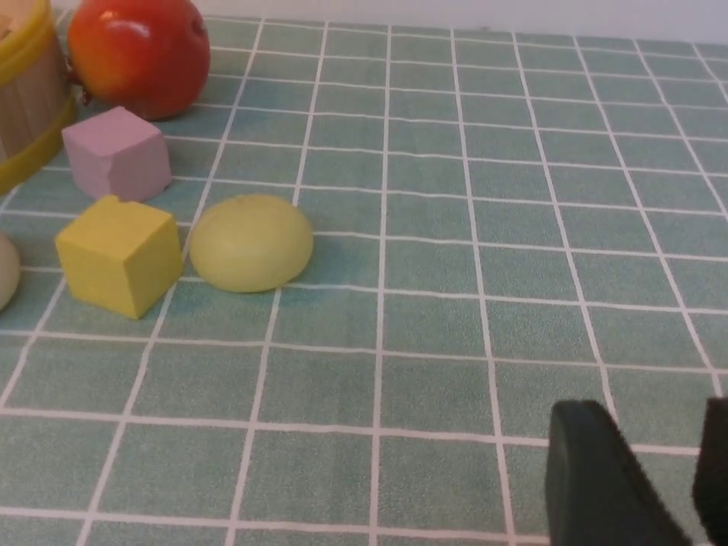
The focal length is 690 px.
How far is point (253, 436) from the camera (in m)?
0.264
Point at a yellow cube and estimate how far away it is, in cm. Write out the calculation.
Pixel: (117, 245)
Edges: (59, 233), (179, 275)
Size in the image = √((179 − 59)² + (275 − 233)²) = 127 px
True size ≈ 5.4 cm
Distance = focal length × true size ÷ size in the image = 690 × 5.4 ÷ 127 = 29.3 cm
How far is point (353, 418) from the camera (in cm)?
27.3
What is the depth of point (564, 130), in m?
0.457
